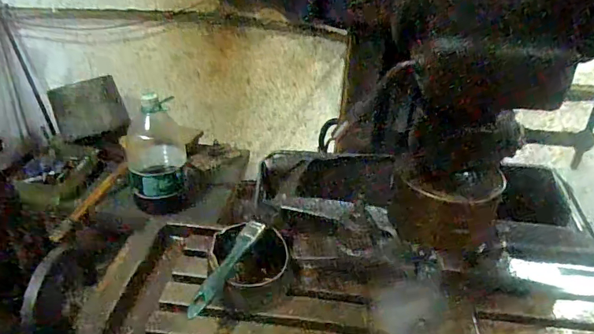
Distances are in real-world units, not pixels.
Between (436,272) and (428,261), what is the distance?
1.5 cm

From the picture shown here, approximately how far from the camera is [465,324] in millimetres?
544

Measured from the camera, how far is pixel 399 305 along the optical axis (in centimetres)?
56.8

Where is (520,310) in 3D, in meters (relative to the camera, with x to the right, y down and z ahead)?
(0.283, 0.182, 0.566)

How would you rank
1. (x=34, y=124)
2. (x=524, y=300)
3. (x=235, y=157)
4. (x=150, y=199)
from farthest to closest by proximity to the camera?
(x=34, y=124), (x=235, y=157), (x=150, y=199), (x=524, y=300)

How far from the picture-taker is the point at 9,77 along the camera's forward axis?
1.73 meters

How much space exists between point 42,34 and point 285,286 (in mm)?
1609

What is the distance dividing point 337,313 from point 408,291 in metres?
0.10

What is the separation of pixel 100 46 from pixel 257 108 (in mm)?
659

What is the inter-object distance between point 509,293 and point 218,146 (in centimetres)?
118.8

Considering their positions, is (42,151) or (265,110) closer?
(42,151)

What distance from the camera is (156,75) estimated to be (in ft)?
5.71

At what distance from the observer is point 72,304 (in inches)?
24.77

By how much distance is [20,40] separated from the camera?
1704 millimetres

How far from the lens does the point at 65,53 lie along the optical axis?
1748 millimetres

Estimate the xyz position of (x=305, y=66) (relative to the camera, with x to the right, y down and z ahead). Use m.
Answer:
(0.030, -0.367, 1.633)

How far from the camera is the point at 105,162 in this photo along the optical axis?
1.49 m

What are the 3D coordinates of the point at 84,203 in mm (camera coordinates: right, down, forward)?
(-677, 117, 1423)

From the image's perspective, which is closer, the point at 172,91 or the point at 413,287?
the point at 413,287

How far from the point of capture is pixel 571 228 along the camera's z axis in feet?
2.23

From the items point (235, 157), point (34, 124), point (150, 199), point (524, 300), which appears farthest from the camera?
point (34, 124)

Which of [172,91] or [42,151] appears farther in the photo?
[172,91]

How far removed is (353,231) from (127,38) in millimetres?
1425
